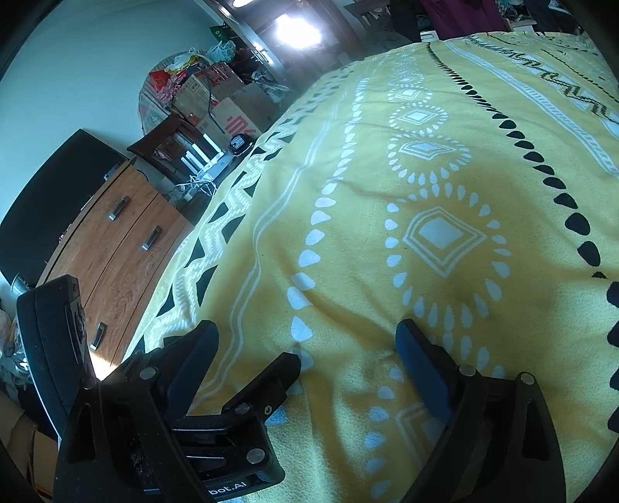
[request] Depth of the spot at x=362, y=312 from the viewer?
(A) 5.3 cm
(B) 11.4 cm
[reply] (B)
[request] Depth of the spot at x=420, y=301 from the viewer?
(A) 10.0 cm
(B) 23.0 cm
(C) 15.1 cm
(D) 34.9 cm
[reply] (A)
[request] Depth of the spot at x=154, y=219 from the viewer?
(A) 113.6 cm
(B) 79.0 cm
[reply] (B)
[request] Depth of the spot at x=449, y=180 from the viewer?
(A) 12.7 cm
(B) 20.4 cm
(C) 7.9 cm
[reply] (A)
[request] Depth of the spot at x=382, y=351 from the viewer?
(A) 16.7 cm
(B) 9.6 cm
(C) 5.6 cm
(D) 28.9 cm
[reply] (B)
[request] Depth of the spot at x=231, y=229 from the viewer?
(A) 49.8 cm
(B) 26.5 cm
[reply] (B)
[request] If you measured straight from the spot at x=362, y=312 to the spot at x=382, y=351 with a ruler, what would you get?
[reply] 2.3 cm
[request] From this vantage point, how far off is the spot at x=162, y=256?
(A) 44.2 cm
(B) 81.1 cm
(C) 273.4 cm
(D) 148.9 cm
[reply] (B)
